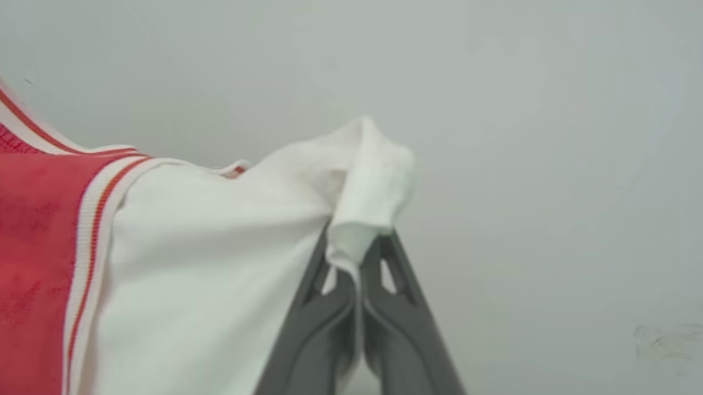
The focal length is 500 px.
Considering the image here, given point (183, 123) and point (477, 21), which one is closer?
point (477, 21)

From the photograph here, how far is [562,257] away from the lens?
1.721ft

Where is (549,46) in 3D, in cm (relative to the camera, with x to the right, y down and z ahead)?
(18.6, -14.3, 46.3)

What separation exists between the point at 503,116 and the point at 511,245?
0.464 feet

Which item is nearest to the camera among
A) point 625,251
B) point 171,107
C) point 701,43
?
point 701,43

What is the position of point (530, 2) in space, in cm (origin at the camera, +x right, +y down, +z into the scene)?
(16.5, -18.2, 45.5)

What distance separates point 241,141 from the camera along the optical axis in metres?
0.58

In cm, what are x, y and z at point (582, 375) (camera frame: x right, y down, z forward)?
(26.7, 20.6, 56.2)

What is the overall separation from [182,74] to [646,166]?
0.51 meters

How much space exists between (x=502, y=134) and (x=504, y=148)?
0.049ft

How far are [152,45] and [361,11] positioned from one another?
251 mm

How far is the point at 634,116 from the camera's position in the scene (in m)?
0.46

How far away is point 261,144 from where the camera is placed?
573 mm

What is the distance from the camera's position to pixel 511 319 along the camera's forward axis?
0.56 metres

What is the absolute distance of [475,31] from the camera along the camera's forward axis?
1.559 feet

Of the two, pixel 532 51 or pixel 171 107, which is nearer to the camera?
pixel 532 51

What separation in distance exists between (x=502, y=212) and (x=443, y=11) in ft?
0.70

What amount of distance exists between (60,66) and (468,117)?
19.74 inches

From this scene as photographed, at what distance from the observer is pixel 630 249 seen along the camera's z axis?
50.2 centimetres

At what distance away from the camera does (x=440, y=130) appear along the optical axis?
0.51 m

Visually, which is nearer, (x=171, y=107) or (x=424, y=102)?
(x=424, y=102)

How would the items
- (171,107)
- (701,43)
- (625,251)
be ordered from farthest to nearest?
1. (171,107)
2. (625,251)
3. (701,43)

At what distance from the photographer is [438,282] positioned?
1.873 feet
